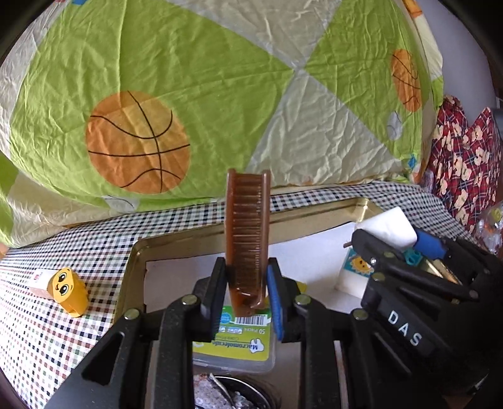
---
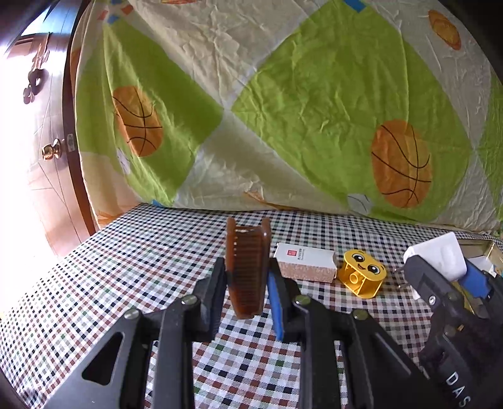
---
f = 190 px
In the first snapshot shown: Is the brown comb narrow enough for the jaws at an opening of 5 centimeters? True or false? true
